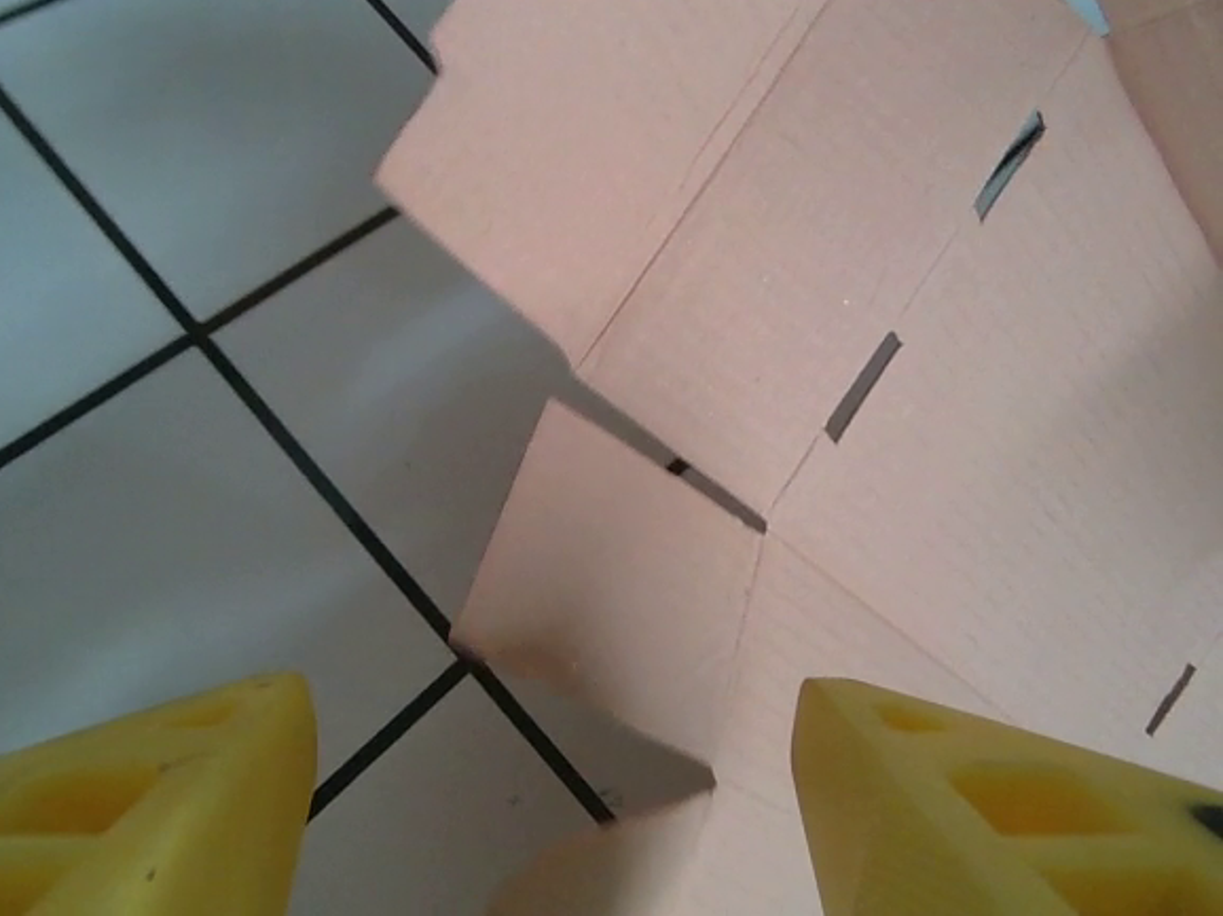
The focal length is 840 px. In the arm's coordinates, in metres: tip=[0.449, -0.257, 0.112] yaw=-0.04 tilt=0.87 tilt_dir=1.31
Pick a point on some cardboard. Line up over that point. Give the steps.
Cardboard: at (712, 132)
Where the gripper would land: (440, 733)
Error right in the picture ≈ 0.021 m
Error up in the picture ≈ 0.078 m
Picture right, in the arm's axes = (cos(yaw), sin(yaw)) = (cos(-0.04), sin(-0.04)) = (0.999, -0.040)
Picture up, in the arm's axes = (-sin(yaw), cos(yaw)) = (0.040, 0.999)
Move = error right × picture right + error up × picture up = 0.021 × (0.999, -0.040) + 0.078 × (0.040, 0.999) = (0.024, 0.077) m
Goal = tip + move = (0.449, -0.257) + (0.024, 0.077) = (0.473, -0.180) m
Length of the move = √(0.024² + 0.077²) = 0.081 m
Lined up before the move (within 0.02 m)? 0.081 ≥ 0.02, so no
